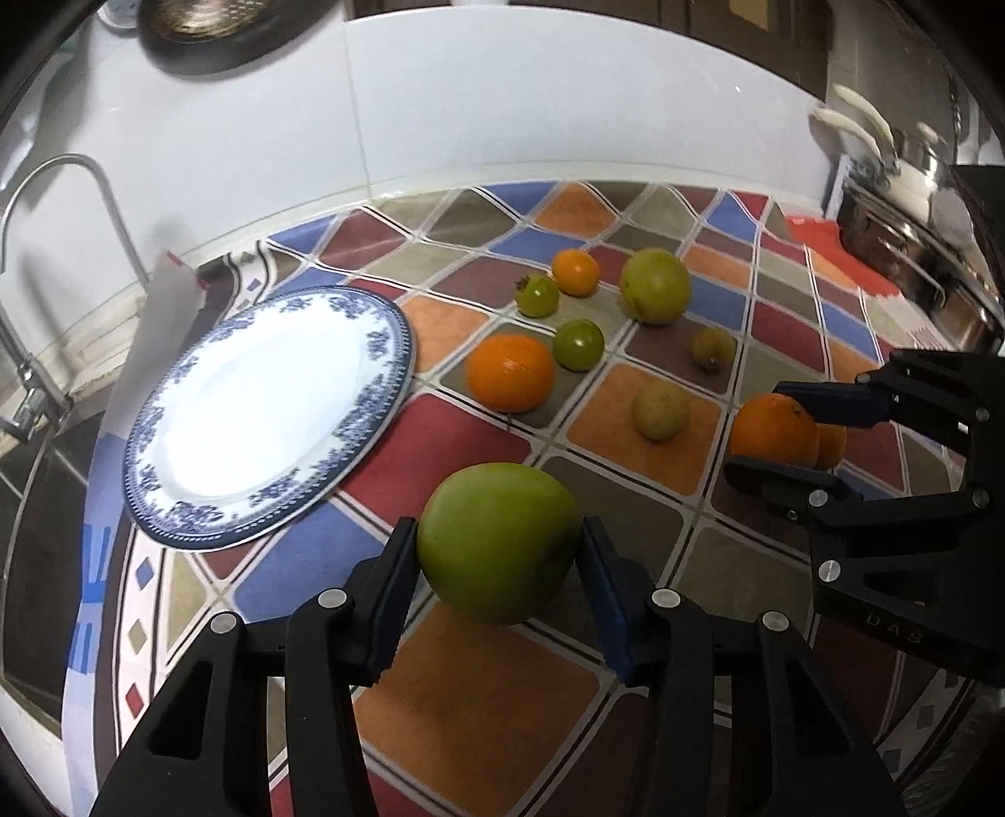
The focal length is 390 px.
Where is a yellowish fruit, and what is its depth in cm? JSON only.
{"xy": [661, 410], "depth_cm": 16.7}
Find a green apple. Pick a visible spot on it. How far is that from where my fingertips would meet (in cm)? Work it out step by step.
Where the fingertips would meet: pixel (497, 527), depth ~ 13.1 cm
Green apple: pixel (500, 526), depth ~ 9.3 cm
Ahead = object depth - fingertip depth = 9.3 - 13.1 = -3.8 cm
Right of the fingertips ~ 0.1 cm
Down from the fingertips ~ -1.0 cm
Straight-line distance = sqrt(ahead**2 + right**2 + down**2) = sqrt((-3.8)**2 + 0.1**2 + (-1.0)**2) = 3.9 cm
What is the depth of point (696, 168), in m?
0.36
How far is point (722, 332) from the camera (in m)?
0.20
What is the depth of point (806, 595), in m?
0.12
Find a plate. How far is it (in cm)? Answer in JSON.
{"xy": [267, 412], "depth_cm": 19.8}
